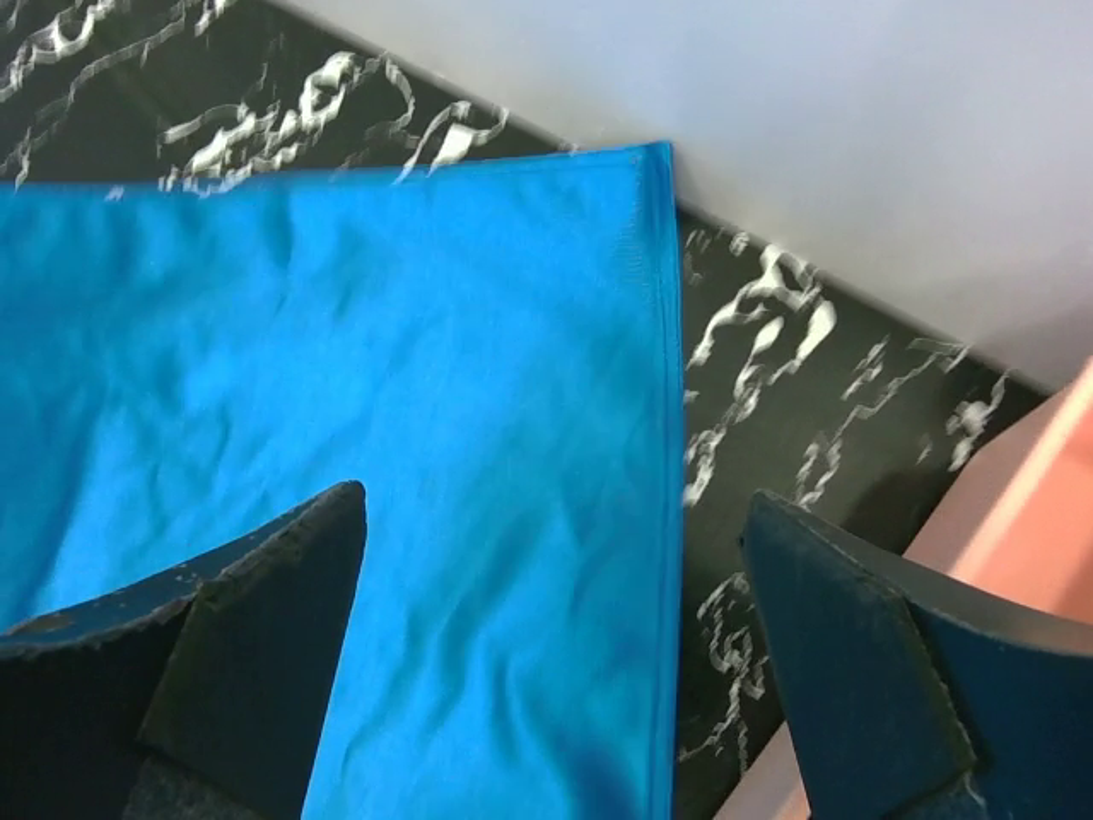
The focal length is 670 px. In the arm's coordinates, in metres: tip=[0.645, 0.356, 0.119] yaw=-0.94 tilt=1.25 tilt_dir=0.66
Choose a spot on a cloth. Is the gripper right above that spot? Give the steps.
Cloth: at (453, 340)
Where the gripper would land: (571, 570)
Offset right in the picture: about -0.045 m
Offset up in the picture: about 0.090 m
Picture right, in the arm's axes = (cos(yaw), sin(yaw)) = (cos(-0.94), sin(-0.94)) = (0.590, -0.808)
Picture up, in the arm's axes = (-sin(yaw), cos(yaw)) = (0.808, 0.590)
Move = offset right * picture right + offset up * picture up = -0.045 * (0.590, -0.808) + 0.090 * (0.808, 0.590) = (0.046, 0.089) m
New position = tip + move = (0.645, 0.356) + (0.046, 0.089) = (0.691, 0.445) m
Length of the move = sqrt(0.046^2 + 0.089^2) = 0.100 m
Lined up (within 0.02 m)? 0.100 >= 0.02, so no
